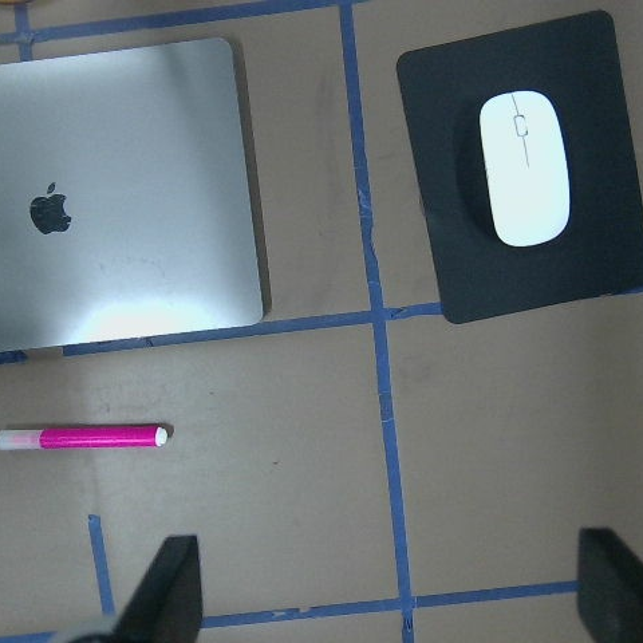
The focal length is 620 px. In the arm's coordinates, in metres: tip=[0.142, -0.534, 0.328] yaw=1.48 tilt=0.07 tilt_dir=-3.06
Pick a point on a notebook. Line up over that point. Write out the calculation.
Notebook: pixel (82, 215)
Going straight down, the gripper lands at: (361, 376)
Gap right in the picture: about -0.212 m
Gap up in the picture: about 0.131 m
Picture right, in the arm's axes = (cos(yaw), sin(yaw)) = (cos(1.48), sin(1.48)) = (0.091, 0.996)
Picture up, in the arm's axes = (-sin(yaw), cos(yaw)) = (-0.996, 0.091)
Move = gap right * picture right + gap up * picture up = -0.212 * (0.091, 0.996) + 0.131 * (-0.996, 0.091) = (-0.150, -0.199) m
Target = tip + move = (0.142, -0.534) + (-0.150, -0.199) = (-0.008, -0.733) m
Distance to move = sqrt((-0.150)^2 + (-0.199)^2) = 0.249 m
Lined up to begin with (within 0.02 m)? 0.249 >= 0.02, so no
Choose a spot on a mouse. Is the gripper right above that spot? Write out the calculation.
Mouse: pixel (523, 168)
Going straight down, the gripper lands at: (361, 376)
Gap right in the picture: about 0.121 m
Gap up in the picture: about 0.154 m
Picture right, in the arm's axes = (cos(yaw), sin(yaw)) = (cos(1.48), sin(1.48)) = (0.091, 0.996)
Picture up, in the arm's axes = (-sin(yaw), cos(yaw)) = (-0.996, 0.091)
Move = gap right * picture right + gap up * picture up = 0.121 * (0.091, 0.996) + 0.154 * (-0.996, 0.091) = (-0.142, 0.135) m
Target = tip + move = (0.142, -0.534) + (-0.142, 0.135) = (0.000, -0.399) m
Distance to move = sqrt((-0.142)^2 + 0.135^2) = 0.196 m
Lined up (within 0.02 m)? 0.196 >= 0.02, so no
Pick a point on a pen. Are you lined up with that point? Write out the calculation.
Pen: pixel (79, 436)
Going straight down, the gripper lands at: (361, 376)
Gap right in the picture: about -0.223 m
Gap up in the picture: about -0.041 m
Picture right, in the arm's axes = (cos(yaw), sin(yaw)) = (cos(1.48), sin(1.48)) = (0.091, 0.996)
Picture up, in the arm's axes = (-sin(yaw), cos(yaw)) = (-0.996, 0.091)
Move = gap right * picture right + gap up * picture up = -0.223 * (0.091, 0.996) + (-0.041) * (-0.996, 0.091) = (0.021, -0.226) m
Target = tip + move = (0.142, -0.534) + (0.021, -0.226) = (0.163, -0.760) m
Distance to move = sqrt(0.021^2 + (-0.226)^2) = 0.227 m
Lined up (within 0.02 m)? 0.227 >= 0.02, so no
